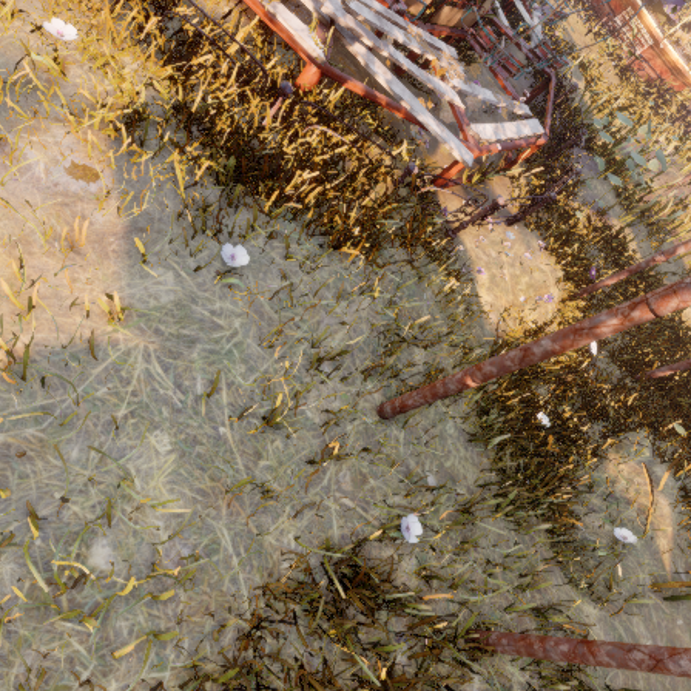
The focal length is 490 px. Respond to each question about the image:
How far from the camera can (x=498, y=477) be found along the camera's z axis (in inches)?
228

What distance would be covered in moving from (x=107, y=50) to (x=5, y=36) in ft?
2.89

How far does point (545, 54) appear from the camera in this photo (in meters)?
9.68

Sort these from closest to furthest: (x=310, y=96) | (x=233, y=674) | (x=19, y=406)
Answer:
(x=233, y=674) < (x=19, y=406) < (x=310, y=96)

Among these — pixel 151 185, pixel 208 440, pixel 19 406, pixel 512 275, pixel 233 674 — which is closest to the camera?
pixel 233 674

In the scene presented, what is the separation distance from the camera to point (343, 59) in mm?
7982

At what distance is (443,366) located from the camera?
597cm

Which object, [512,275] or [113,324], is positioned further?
[512,275]

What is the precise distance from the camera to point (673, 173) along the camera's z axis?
1819cm

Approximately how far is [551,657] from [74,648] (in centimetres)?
330

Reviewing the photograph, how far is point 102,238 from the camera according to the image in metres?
4.03

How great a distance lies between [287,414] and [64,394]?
166 cm

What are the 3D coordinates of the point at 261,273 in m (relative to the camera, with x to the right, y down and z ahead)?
(-0.83, -0.69, 4.74)

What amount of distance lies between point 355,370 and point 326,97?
444 centimetres

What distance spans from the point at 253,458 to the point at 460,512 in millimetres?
2212

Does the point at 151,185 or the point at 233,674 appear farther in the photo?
the point at 151,185

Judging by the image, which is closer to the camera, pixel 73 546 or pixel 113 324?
pixel 73 546

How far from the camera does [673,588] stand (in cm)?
705

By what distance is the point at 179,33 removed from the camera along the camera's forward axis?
583 cm

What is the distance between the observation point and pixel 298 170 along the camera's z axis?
518cm

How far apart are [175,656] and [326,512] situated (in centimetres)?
147

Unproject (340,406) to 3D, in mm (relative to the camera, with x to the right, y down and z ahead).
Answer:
(-67, 572, 4612)

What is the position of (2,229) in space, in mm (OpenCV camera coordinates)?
(-2641, -892, 3609)
